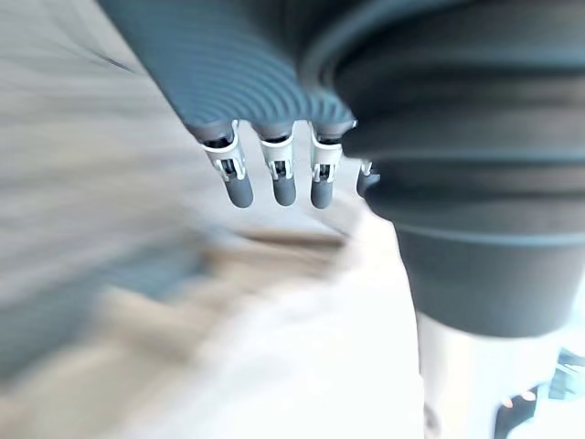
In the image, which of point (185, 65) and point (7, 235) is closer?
point (185, 65)

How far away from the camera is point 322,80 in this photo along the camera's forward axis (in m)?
0.065

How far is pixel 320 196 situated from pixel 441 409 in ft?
0.424

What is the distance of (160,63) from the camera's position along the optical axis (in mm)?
67

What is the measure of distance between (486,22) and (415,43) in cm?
1.1

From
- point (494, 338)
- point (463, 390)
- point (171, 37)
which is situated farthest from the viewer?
point (463, 390)

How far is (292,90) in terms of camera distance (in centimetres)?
7.3

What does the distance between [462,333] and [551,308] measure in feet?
0.085

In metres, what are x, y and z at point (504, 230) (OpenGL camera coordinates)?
(0.045, 0.000, -0.061)

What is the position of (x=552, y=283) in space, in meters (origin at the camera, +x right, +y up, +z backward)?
(0.064, -0.014, -0.070)

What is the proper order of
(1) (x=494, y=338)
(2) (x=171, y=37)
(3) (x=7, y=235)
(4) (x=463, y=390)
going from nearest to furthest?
(2) (x=171, y=37)
(1) (x=494, y=338)
(4) (x=463, y=390)
(3) (x=7, y=235)

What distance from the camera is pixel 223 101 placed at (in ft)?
0.255

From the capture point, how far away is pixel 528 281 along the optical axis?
0.071 m

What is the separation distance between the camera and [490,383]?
12.4 cm

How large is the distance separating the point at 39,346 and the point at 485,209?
0.274 metres

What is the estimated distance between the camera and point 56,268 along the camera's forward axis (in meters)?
0.218

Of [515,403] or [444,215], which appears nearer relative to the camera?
[444,215]

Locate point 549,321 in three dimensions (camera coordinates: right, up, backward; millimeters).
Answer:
(69, -26, -76)

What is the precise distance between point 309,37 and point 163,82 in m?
0.042

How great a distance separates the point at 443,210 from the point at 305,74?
0.148 feet

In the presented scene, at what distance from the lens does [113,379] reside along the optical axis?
6.38 inches

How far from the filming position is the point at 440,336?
0.376 feet

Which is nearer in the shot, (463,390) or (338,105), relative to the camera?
(338,105)
